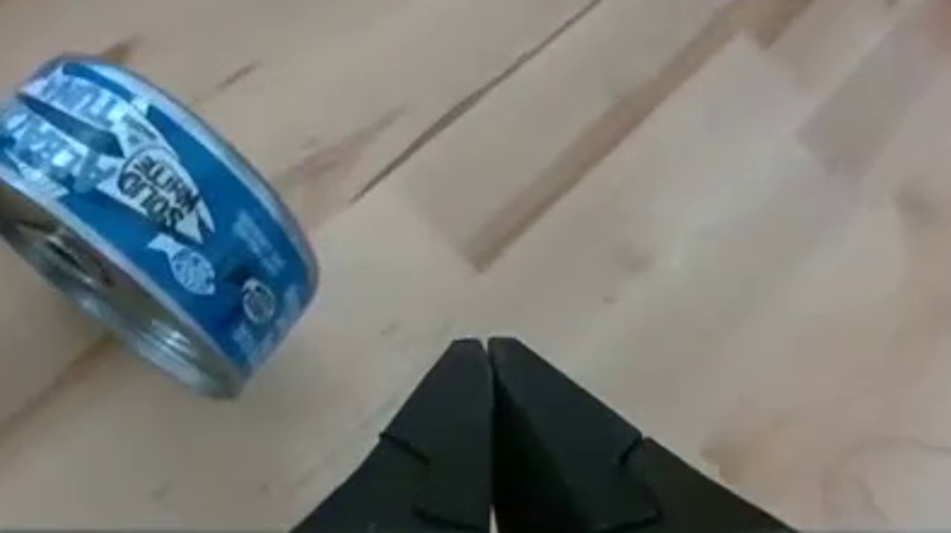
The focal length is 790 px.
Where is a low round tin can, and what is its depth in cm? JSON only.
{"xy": [90, 167], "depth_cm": 14.8}
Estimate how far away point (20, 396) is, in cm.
20.8
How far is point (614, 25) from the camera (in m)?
0.29
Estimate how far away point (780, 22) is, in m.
0.32
